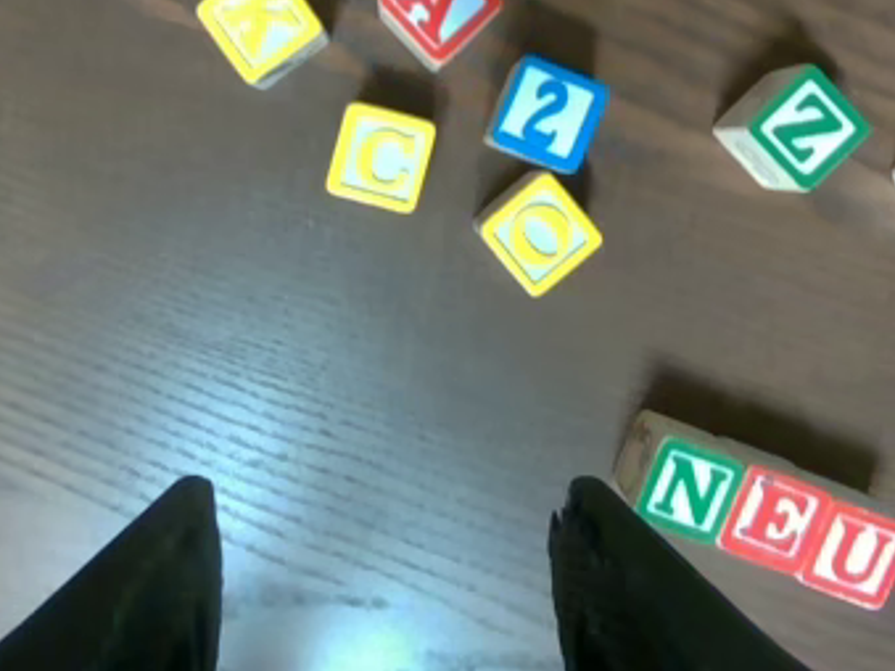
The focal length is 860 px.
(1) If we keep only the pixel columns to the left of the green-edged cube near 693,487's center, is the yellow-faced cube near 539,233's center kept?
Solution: yes
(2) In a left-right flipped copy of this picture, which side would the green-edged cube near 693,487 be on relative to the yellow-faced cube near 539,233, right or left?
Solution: left
